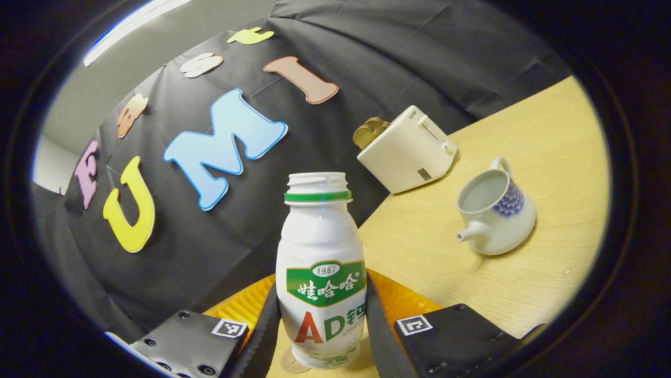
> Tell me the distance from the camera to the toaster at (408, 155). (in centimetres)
39
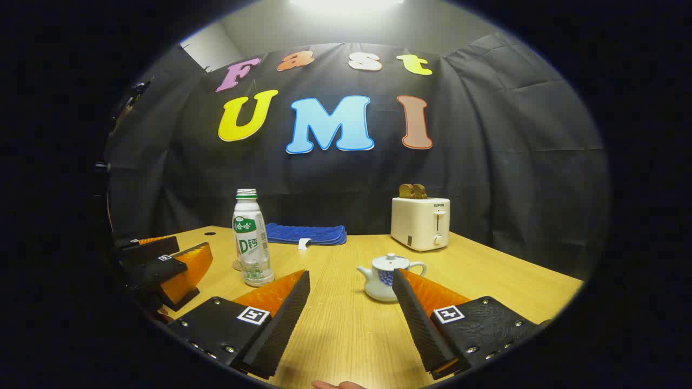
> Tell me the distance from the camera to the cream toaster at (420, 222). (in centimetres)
42
